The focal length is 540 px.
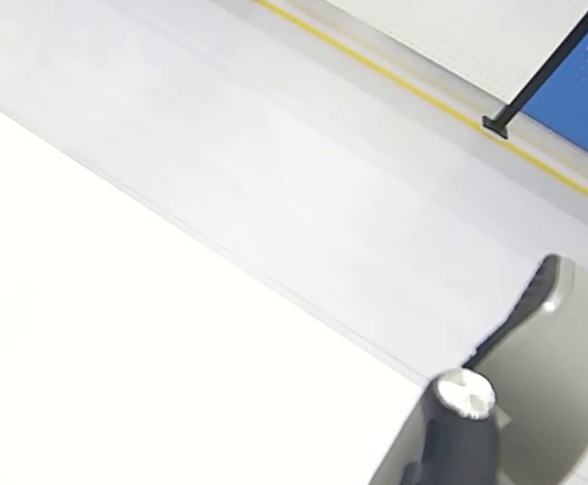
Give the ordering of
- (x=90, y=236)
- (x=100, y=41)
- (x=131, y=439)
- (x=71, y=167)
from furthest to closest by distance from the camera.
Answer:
(x=100, y=41), (x=71, y=167), (x=90, y=236), (x=131, y=439)

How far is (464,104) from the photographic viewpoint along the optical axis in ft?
9.207

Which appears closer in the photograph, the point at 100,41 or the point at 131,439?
the point at 131,439

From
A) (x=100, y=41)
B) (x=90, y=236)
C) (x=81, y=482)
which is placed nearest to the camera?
(x=81, y=482)

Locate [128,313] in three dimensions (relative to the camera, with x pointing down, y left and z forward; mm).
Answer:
(60, 147, 435)

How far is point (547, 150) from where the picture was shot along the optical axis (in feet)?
9.416

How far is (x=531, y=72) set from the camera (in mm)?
2664

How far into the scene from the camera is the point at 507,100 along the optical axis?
2.745 meters

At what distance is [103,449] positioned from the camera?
352mm

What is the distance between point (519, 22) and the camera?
2562mm

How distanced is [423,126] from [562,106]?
78.3 cm

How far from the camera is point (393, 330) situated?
4.921 ft

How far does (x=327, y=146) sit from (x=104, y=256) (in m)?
1.571

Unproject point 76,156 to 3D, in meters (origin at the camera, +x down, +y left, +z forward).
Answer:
(-0.236, 0.608, 1.360)

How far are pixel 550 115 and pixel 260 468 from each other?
2.759 m

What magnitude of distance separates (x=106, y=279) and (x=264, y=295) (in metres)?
0.155

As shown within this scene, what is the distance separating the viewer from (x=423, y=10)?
2604 mm

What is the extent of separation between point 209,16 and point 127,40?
53.2 centimetres

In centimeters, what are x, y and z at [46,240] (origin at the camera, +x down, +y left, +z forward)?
(-0.2, 22.5, 44.0)

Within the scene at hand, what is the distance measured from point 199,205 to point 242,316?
1.015 metres

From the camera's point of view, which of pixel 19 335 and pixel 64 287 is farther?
pixel 64 287

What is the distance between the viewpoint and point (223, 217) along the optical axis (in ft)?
4.840
